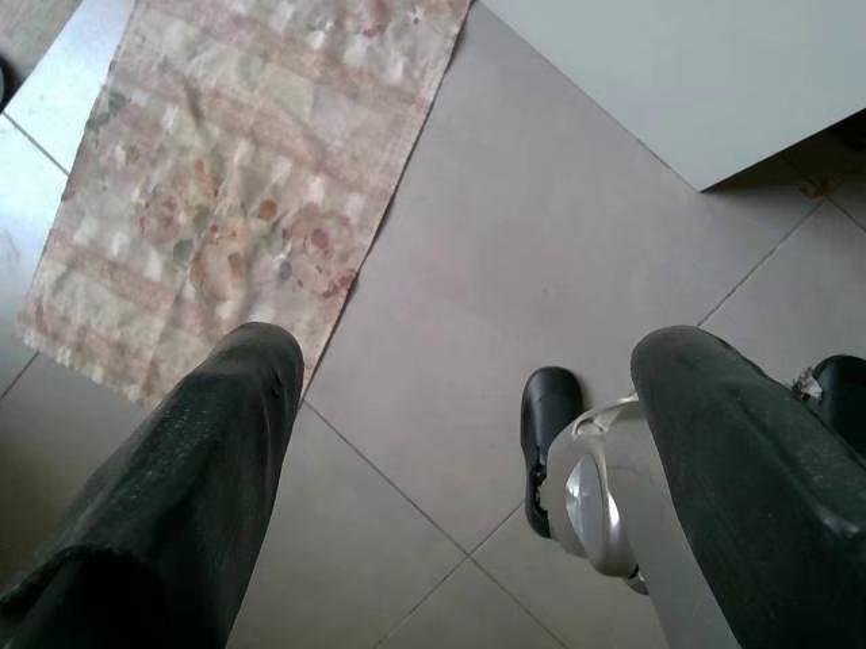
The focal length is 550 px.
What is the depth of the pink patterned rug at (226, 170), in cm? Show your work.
Real span ≈ 38.3 cm
Opposite edges: (91, 115), (375, 232)
Apparent span = √((375 - 91)² + (232 - 115)²) = 307 px
Distance = focal length × real span / apparent span = 550 × 38.3 / 307 = 68.6 cm
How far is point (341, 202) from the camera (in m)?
0.646
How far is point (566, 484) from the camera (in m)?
0.361
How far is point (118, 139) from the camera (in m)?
0.668
